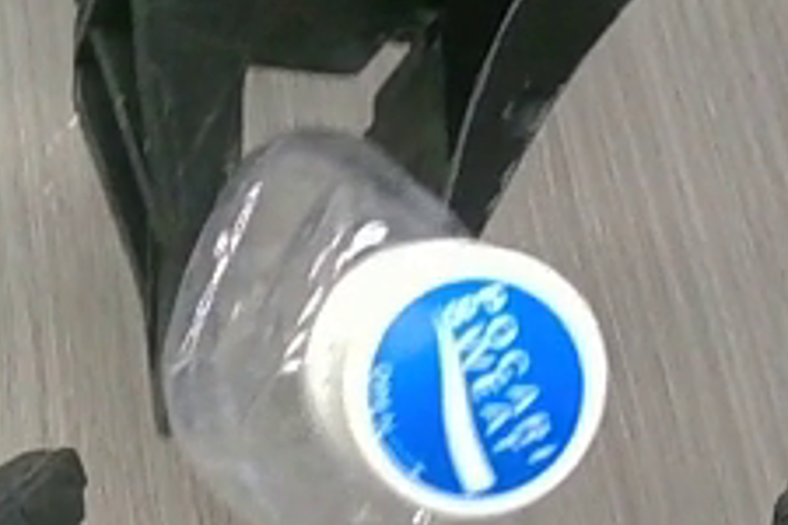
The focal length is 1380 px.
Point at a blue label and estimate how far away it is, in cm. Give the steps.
Location: (481, 369)
Edge pixels: (400, 466), (553, 312)
Span in the image = sqrt((553 - 400)^2 + (466 - 312)^2) = 217 px
True span ≈ 2.3 cm
Distance from the camera = focal length * true span / span in the image = 1380 * 2.3 / 217 = 14.6 cm
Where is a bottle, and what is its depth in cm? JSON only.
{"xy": [386, 379], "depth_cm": 14.7}
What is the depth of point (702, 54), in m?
0.575
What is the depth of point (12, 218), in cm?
46.4
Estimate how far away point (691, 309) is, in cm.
52.7
